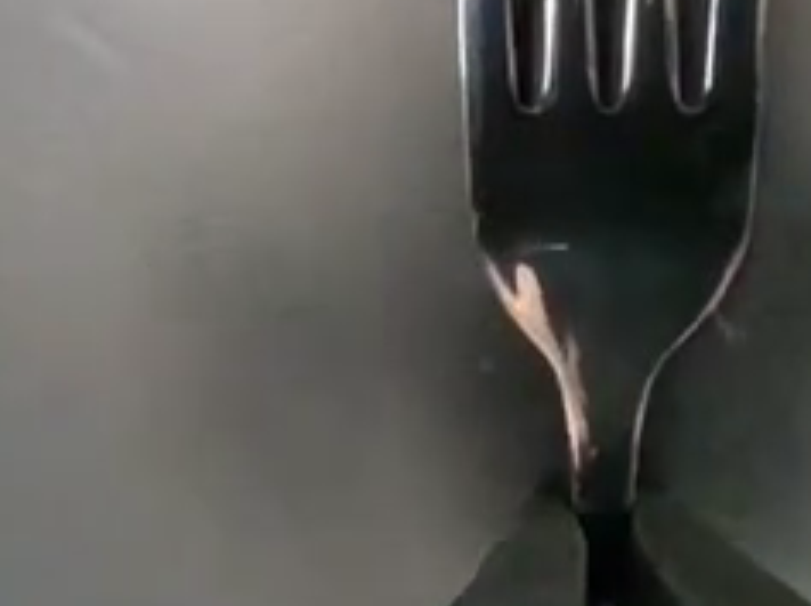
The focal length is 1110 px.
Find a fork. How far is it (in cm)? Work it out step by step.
Pixel: (610, 131)
Endpoints: (467, 119), (757, 119)
Span in the image = 757 − 467 = 290 px
Physical span ≈ 2.6 cm
Distance = focal length × physical span / span in the image = 1110 × 2.6 / 290 = 10.0 cm
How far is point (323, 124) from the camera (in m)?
0.110
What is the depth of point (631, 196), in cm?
10.2
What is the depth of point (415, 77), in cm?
10.7
